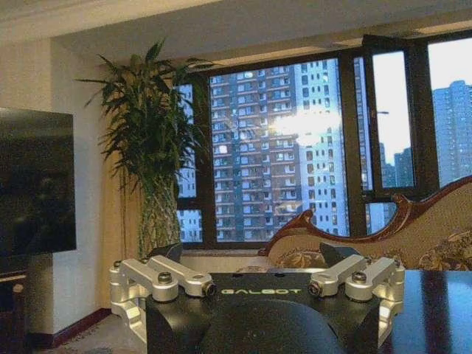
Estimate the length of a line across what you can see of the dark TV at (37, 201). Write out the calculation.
Actual size: about 77.5 cm
Edges: (37, 111), (37, 253)
Size in the image = 253 - 111 = 142 px
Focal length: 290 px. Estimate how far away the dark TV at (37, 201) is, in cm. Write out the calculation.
Depth = focal length * actual size / size in the image = 290 * 77.5 / 142 = 158.3 cm
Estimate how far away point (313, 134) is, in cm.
233.5
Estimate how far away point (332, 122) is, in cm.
230.6
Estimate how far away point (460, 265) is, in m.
1.342
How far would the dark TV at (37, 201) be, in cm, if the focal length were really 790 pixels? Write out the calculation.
Depth = focal length * actual size / size in the image = 790 * 77.5 / 142 = 431.2 cm
